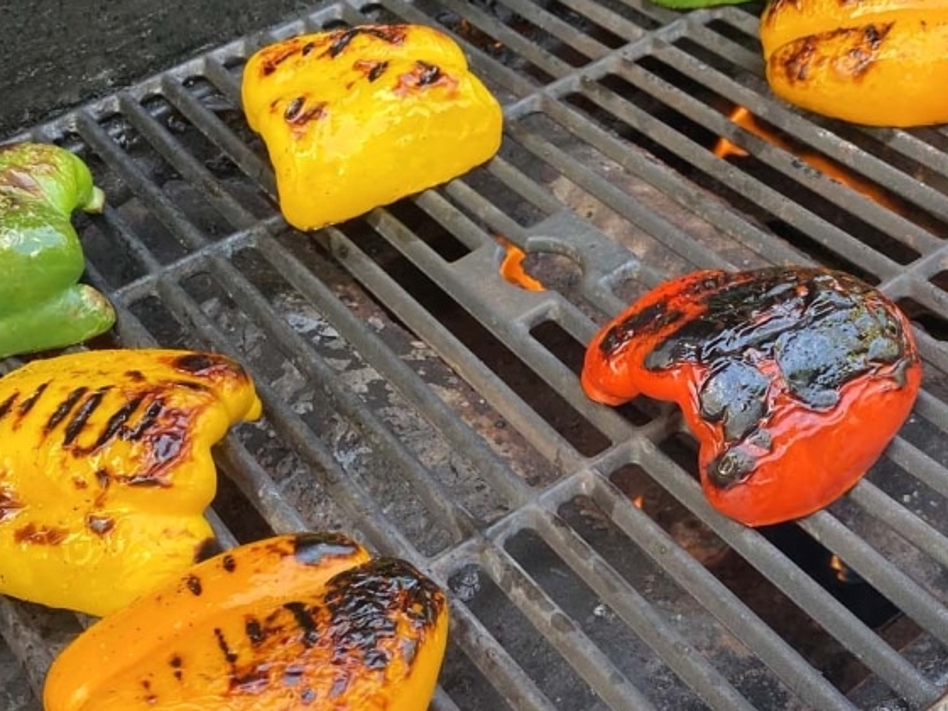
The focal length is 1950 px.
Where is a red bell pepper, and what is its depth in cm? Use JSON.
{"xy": [768, 380], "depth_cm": 56.8}
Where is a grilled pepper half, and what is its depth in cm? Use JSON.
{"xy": [257, 710], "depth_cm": 49.0}
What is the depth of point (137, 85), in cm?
75.8
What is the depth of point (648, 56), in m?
0.76
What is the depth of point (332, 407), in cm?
63.1
